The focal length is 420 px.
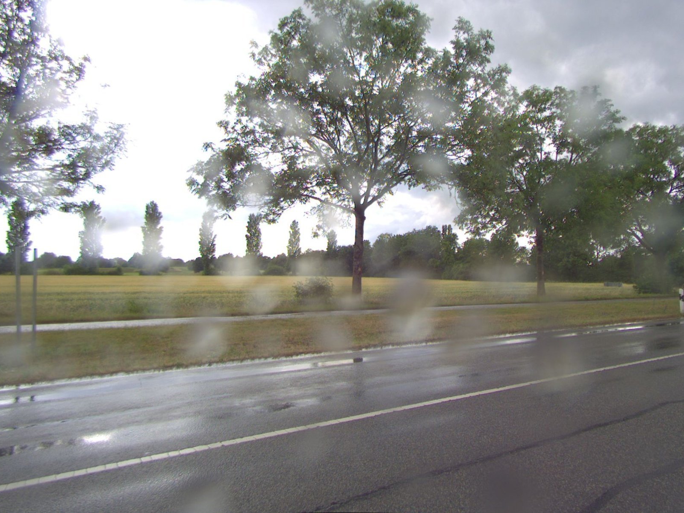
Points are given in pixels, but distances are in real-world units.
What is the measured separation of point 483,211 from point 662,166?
20.6 metres

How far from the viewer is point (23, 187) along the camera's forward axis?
14378 mm

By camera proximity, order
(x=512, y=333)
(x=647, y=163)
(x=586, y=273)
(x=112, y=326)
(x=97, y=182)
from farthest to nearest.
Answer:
(x=586, y=273) → (x=647, y=163) → (x=97, y=182) → (x=112, y=326) → (x=512, y=333)

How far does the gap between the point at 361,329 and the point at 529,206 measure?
586 inches

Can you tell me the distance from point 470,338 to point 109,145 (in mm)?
13389

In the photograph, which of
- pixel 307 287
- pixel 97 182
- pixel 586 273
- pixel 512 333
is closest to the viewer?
pixel 512 333

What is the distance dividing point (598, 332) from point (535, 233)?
18060mm

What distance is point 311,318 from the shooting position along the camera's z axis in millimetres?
12748

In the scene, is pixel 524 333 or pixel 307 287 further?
pixel 307 287

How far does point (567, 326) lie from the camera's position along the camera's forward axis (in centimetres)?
1090

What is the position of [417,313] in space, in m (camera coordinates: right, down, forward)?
(2.54, 1.85, 14.03)

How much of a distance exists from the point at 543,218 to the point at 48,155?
2666cm

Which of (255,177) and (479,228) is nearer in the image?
(255,177)

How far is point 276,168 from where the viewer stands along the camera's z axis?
55.6 feet

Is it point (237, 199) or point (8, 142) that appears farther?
point (237, 199)

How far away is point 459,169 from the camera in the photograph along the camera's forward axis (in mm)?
15026

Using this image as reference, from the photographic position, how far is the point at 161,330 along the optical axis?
33.9 feet

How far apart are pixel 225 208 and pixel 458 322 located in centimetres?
1024

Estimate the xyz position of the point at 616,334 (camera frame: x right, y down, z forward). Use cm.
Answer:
(624, 169, 946)

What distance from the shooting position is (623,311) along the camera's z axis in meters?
16.1

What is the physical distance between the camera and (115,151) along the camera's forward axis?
1491 cm

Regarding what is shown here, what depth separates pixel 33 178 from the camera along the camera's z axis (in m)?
14.4

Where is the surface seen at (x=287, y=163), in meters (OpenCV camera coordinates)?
(-2.16, -3.51, 16.71)
